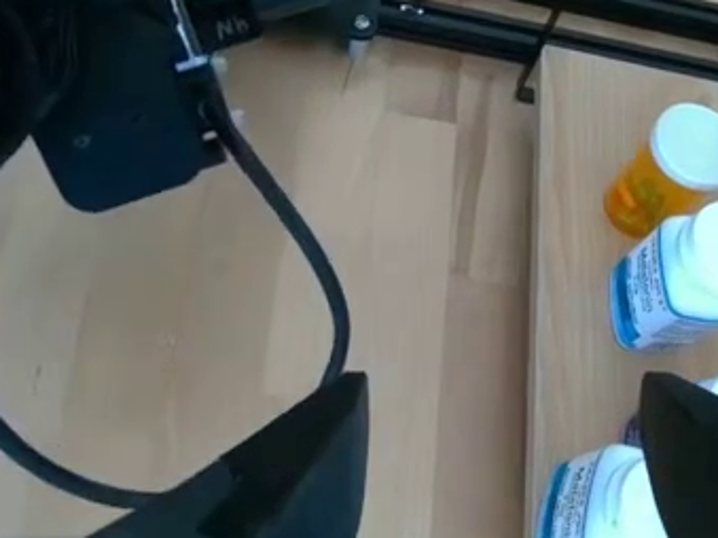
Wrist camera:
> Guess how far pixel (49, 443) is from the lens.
33.8 centimeters
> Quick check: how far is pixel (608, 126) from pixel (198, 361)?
26.7 centimeters
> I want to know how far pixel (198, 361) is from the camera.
36.2 centimeters
